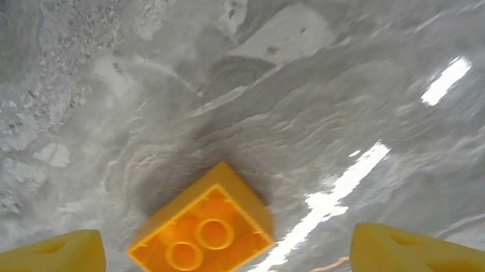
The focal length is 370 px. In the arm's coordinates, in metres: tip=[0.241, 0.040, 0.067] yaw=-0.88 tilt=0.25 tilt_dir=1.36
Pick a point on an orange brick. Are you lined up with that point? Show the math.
Orange brick: pixel (200, 244)
Where the gripper would land: (247, 158)
Offset right in the picture: about -0.016 m
Offset up in the picture: about -0.027 m
Picture right, in the arm's axes = (cos(yaw), sin(yaw)) = (cos(-0.88), sin(-0.88)) = (0.637, -0.771)
Picture up, in the arm's axes = (-sin(yaw), cos(yaw)) = (0.771, 0.637)
Move = offset right * picture right + offset up * picture up = -0.016 * (0.637, -0.771) + (-0.027) * (0.771, 0.637) = (-0.031, -0.005) m
New position = tip + move = (0.241, 0.040) + (-0.031, -0.005) = (0.210, 0.035) m
Length of the move = sqrt((-0.031)^2 + (-0.005)^2) = 0.031 m
Lined up (within 0.02 m)? 0.031 >= 0.02, so no
